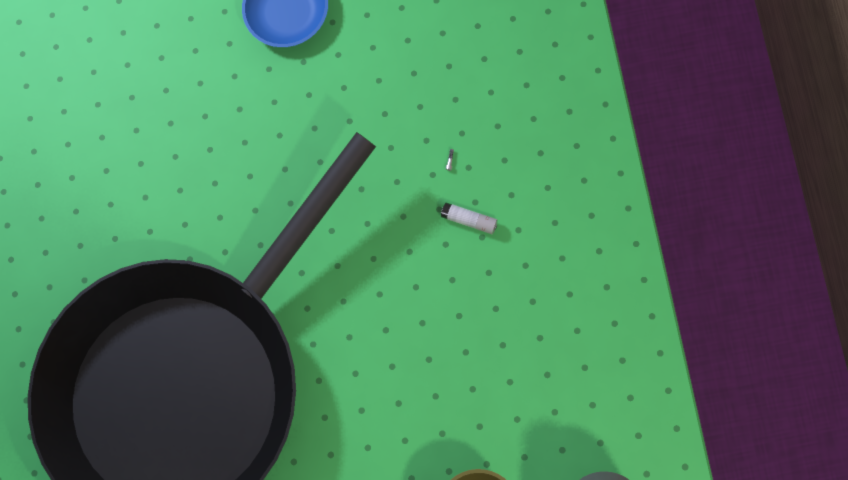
<question>What's the camera's distance to the pan near (175, 365), in m?</question>
<answer>1.33 meters</answer>
<question>Compute the depth of the spot at pixel (37, 401) in camera coordinates. Measure in m.</question>
<answer>1.30 meters</answer>
<question>How far is the battery near (469, 218) away from the spot at pixel (28, 451), in m?</question>
<answer>0.45 meters</answer>
<question>Please estimate how far the pan near (175, 365) lies from the spot at pixel (37, 401). Measure in m.</question>
<answer>0.12 meters</answer>
